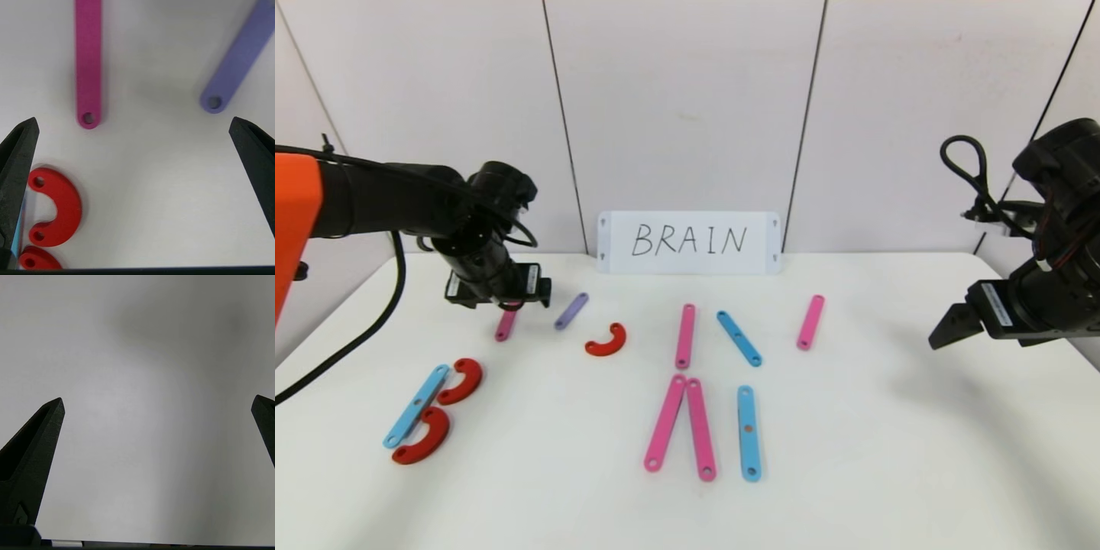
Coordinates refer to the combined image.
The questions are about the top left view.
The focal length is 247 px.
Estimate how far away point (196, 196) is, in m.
0.194
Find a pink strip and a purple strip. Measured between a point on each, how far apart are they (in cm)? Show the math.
Pink strip: at (88, 64), depth ≈ 17.5 cm
Purple strip: at (244, 53), depth ≈ 16.3 cm
Offset in the image plane ≈ 10.5 cm
Depth offset = 17.5 - 16.3 = 1.2 cm
Total distance = √(offset in the image plane² + depth offset²) = √(10.5² + 1.2²) = 10.6 cm
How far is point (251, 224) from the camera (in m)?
0.194
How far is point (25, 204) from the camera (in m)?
0.209
